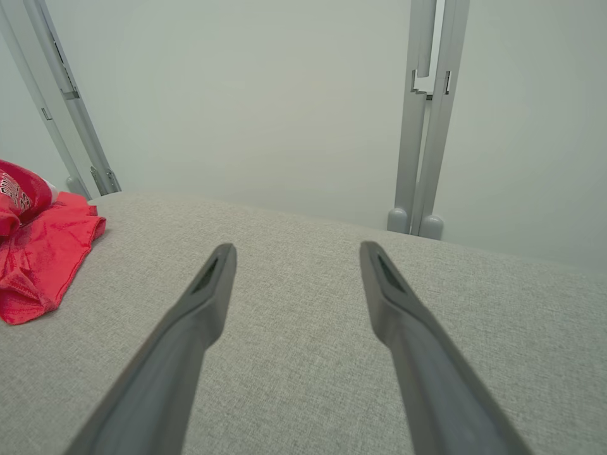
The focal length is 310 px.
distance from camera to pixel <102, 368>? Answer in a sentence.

Its depth is about 22.7 cm.

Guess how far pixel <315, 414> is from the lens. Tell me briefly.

19.1 cm or so.

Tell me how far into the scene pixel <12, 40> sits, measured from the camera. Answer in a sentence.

I'd estimate 75.2 cm.

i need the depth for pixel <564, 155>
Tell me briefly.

Close to 47.3 cm.

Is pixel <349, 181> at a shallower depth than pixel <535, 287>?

no

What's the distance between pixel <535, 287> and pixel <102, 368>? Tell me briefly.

Straight line: 36.3 cm.

